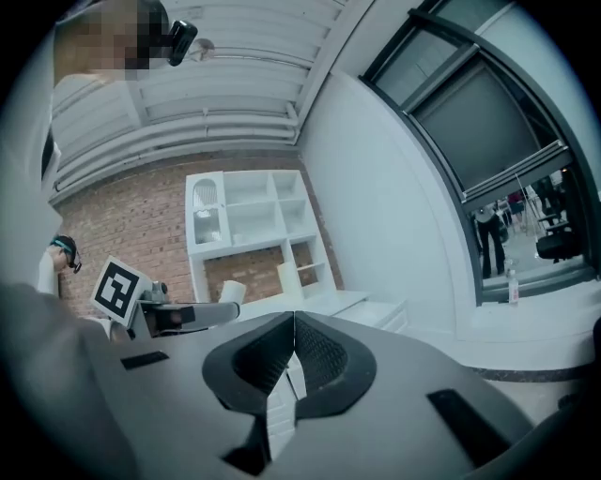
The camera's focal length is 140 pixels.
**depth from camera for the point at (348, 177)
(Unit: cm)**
around 112.8 cm

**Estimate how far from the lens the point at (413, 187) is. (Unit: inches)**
around 26.9 in

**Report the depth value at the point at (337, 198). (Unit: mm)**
around 1310 mm

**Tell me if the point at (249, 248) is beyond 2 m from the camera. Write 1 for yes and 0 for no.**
0

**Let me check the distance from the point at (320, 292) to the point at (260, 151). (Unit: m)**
around 1.718 m

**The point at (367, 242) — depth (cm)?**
around 108.6 cm

